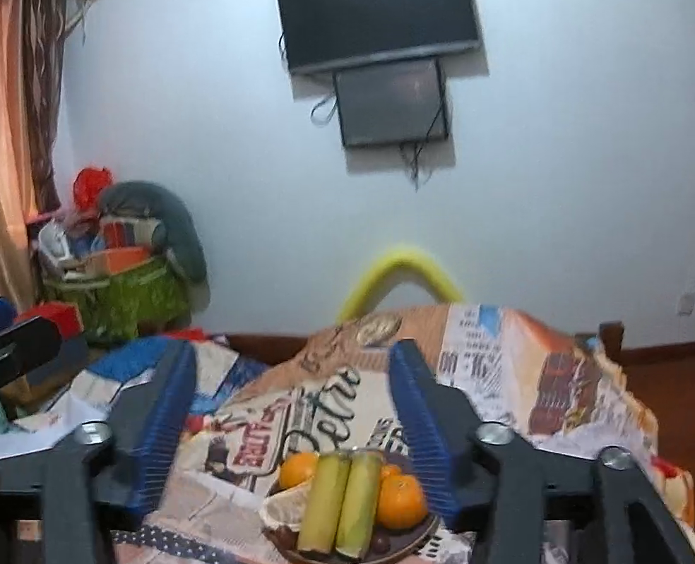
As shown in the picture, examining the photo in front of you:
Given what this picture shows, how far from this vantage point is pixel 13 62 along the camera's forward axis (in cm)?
147.8

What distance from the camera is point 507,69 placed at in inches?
53.95

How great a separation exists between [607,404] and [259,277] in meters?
1.525

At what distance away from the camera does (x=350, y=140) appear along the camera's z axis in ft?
5.012

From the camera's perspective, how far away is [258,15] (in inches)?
59.90

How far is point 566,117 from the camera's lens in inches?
53.96

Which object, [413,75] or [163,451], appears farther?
[413,75]

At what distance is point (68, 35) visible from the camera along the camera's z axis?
1.761 m

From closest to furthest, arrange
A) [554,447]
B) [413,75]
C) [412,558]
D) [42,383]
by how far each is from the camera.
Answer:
[412,558]
[554,447]
[42,383]
[413,75]

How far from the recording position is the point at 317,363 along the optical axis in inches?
33.90

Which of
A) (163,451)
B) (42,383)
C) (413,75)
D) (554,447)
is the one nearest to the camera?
(163,451)

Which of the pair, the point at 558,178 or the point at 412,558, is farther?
the point at 558,178

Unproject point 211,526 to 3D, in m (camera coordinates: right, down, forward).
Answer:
(-0.139, 0.274, 0.412)

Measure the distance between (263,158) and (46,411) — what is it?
1254mm

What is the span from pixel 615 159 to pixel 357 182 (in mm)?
1018

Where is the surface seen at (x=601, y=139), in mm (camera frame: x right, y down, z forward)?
(956, -492, 1357)

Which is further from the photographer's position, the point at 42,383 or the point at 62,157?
the point at 62,157

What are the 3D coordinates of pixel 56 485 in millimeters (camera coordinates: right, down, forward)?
(-53, 41, 63)

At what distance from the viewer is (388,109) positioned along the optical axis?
1.455 meters

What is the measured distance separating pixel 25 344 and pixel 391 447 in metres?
0.512

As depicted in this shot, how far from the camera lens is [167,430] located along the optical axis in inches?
3.57

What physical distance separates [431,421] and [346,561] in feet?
1.181

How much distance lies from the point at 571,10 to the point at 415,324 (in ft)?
4.341
